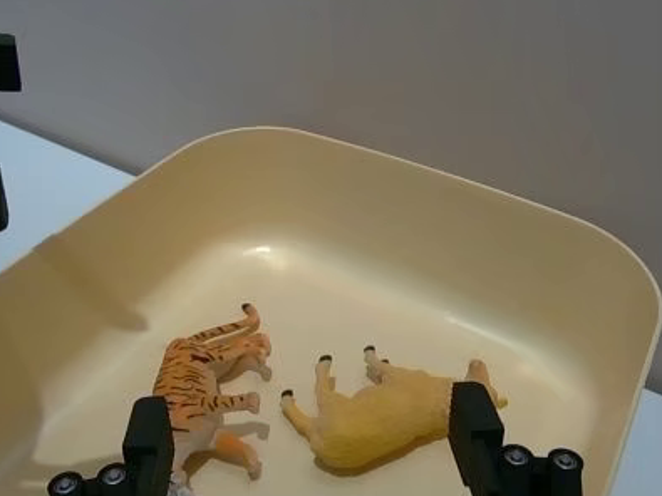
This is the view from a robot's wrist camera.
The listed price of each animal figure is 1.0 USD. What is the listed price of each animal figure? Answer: The listed price of each animal figure is 1.0 USD.
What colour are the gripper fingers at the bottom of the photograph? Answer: The gripper fingers are black.
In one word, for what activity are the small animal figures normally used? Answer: Play
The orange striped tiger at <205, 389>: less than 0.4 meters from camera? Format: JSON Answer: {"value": true}
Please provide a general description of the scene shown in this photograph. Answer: Two toy animals, one of them a striped tiger, are lying on their sides in a cream-coloured container with rounded corners. Black gripper parts are visible along the edges of the view, and a plain grey surface lies beyond the container.
